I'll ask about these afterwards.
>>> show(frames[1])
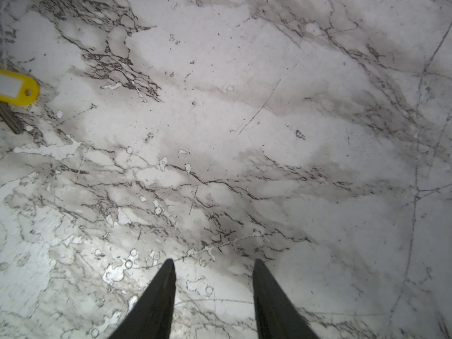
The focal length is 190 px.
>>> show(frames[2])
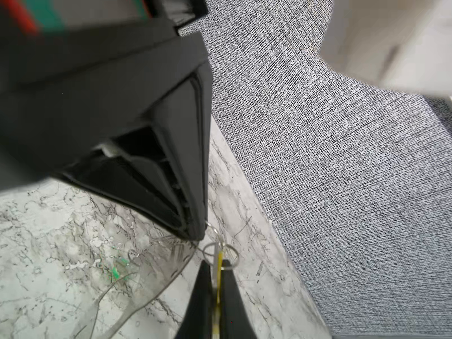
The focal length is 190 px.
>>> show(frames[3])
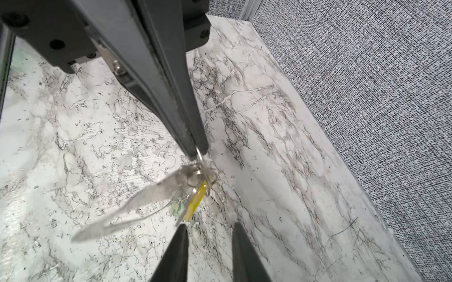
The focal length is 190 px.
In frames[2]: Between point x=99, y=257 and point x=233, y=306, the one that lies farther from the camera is point x=99, y=257.
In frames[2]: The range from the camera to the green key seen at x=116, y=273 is 0.26 meters.
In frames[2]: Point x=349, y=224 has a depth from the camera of 0.54 meters.
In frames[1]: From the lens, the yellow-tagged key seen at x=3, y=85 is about 0.13 meters away.
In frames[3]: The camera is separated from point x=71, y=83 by 0.34 meters.
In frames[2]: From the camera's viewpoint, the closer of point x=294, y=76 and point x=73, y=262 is point x=73, y=262.
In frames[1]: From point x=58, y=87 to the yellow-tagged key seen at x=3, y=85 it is 0.04 meters.
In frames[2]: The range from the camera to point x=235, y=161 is 0.61 meters.
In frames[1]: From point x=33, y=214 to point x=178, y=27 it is 0.17 meters.
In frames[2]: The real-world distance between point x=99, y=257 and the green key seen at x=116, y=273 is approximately 0.03 meters.
